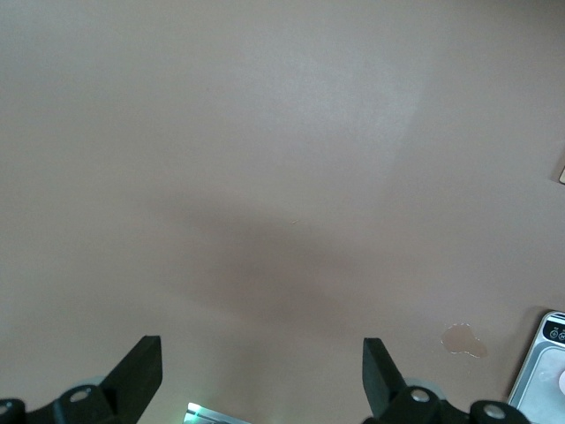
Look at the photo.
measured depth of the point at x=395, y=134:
0.531 m
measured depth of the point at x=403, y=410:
0.098 m
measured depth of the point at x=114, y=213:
0.586 m
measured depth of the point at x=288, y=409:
0.641 m
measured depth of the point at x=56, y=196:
0.587 m
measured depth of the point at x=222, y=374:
0.636 m
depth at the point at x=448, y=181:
0.540 m
